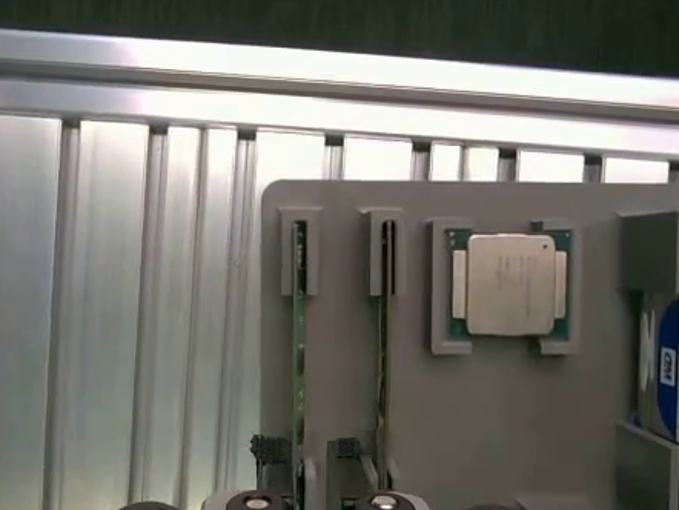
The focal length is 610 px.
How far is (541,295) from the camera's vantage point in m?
0.264

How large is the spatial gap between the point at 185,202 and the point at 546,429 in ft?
0.633

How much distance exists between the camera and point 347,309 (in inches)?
10.59

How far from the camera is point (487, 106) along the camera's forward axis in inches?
11.37

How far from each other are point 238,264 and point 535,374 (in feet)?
0.467

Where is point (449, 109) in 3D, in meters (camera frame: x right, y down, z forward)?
(0.050, -0.066, 0.285)

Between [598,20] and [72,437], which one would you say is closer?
[72,437]

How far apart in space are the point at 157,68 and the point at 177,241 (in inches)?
3.10

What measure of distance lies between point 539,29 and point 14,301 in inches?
44.98

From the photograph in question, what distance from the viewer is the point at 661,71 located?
3.946 ft

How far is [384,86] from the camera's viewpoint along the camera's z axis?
0.280 m

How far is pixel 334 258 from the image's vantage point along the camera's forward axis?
0.269 metres

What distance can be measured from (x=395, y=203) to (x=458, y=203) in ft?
0.093

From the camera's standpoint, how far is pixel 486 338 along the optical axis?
0.903ft

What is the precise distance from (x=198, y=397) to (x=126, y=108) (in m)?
0.135

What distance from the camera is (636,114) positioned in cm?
29.5

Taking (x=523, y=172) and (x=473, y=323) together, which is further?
(x=523, y=172)

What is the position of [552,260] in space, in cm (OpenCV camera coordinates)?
(9.0, 0.3, 26.5)

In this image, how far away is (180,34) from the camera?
1098 mm

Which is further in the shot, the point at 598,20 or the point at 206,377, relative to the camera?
the point at 598,20

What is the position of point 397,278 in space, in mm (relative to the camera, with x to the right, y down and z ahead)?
(23, 10, 249)
